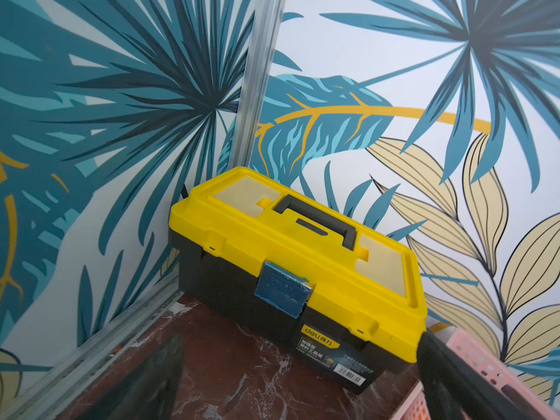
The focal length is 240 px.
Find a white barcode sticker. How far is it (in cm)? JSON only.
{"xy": [346, 372], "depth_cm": 33.2}
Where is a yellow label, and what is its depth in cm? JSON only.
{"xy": [308, 331], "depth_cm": 32.7}
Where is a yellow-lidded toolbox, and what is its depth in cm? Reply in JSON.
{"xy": [304, 274], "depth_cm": 28.8}
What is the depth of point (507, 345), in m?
0.474
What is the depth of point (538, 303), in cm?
42.8
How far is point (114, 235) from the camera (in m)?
0.306
